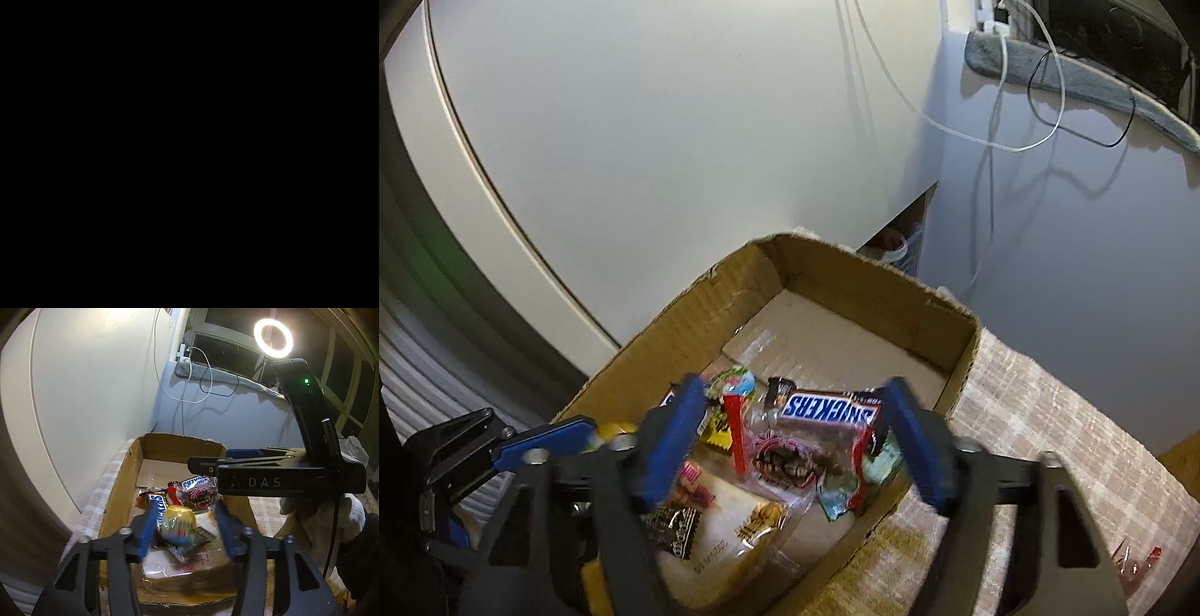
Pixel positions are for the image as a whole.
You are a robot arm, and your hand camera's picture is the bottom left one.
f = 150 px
Prompt: Q: distance between the cardboard box near (123, 479) and the flat packets near (187, 566)?
Response: 138 mm

Prompt: depth of the cardboard box near (123, 479)
Response: 188 mm

Prompt: Could you tell me how far apart pixel (102, 470) and pixel (195, 365) really are?
Response: 578 mm

Prompt: what is distance between pixel (88, 495) and pixel (62, 443)
Response: 115 mm

Prompt: Checking: how far is the flat packets near (187, 566) from my camera right now?
Response: 123 mm

Prompt: Give me the depth of pixel (169, 459).
Response: 300 mm

Prompt: How far does pixel (195, 365) lie from the point of view of this shot?
Response: 538 mm

Prompt: Length of the straight line joining pixel (98, 389) and pixel (169, 459)?
Response: 194 mm

